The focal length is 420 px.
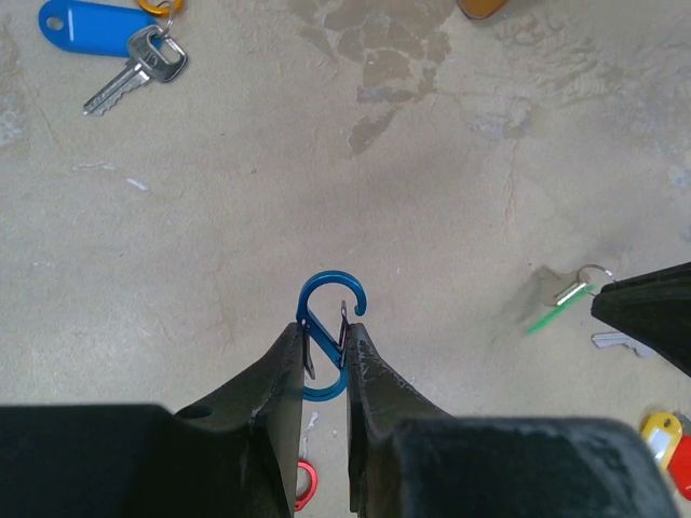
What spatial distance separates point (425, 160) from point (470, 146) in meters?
0.030

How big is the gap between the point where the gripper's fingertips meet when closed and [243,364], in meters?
0.072

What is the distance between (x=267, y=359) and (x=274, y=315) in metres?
0.102

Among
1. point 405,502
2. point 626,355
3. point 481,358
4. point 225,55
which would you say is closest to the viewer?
point 405,502

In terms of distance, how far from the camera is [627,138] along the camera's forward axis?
0.275 metres

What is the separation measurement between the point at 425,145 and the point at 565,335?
14.1 cm

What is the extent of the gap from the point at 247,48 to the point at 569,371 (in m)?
0.257

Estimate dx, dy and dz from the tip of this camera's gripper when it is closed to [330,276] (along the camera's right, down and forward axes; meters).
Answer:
(0.002, -0.020, -0.013)

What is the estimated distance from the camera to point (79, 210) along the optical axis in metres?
0.186

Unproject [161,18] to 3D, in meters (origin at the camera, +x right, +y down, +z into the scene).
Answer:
(-0.091, -0.117, 0.198)

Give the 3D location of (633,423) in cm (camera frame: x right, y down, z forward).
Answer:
(17.9, 10.2, 26.3)

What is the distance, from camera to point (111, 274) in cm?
18.8

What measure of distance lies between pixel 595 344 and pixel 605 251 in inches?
2.32

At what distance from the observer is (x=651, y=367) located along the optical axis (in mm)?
270

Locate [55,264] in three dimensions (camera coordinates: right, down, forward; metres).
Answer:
(-0.129, 0.001, 0.182)

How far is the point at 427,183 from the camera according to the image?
9.16 inches

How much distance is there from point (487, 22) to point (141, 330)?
0.256 meters

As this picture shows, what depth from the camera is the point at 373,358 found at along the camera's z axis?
4.22 inches

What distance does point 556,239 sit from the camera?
0.835ft

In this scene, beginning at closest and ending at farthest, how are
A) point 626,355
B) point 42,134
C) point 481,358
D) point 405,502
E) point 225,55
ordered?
point 405,502 → point 42,134 → point 225,55 → point 481,358 → point 626,355

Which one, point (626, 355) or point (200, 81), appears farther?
point (626, 355)

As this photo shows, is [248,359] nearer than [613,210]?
Yes

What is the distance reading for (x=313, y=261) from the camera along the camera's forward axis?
21.3 centimetres

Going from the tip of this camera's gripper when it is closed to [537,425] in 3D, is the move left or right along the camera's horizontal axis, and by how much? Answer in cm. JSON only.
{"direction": "right", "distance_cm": 2.3}

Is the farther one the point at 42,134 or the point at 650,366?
the point at 650,366

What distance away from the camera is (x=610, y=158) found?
270mm

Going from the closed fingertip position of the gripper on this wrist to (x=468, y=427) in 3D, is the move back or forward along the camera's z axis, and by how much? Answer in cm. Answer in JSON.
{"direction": "back", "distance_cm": 11.5}
